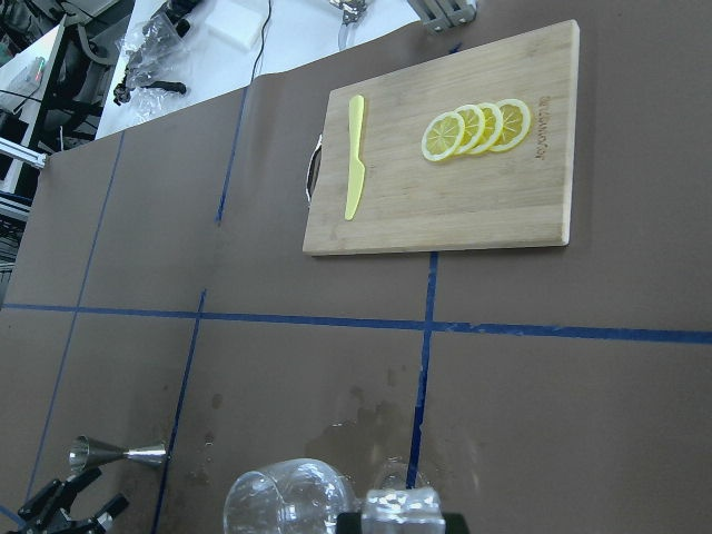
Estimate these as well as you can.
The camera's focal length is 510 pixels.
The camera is nineteen inches above the table.
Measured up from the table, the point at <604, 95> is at zero inches.
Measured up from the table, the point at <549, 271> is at zero inches.
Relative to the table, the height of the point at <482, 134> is one inch.
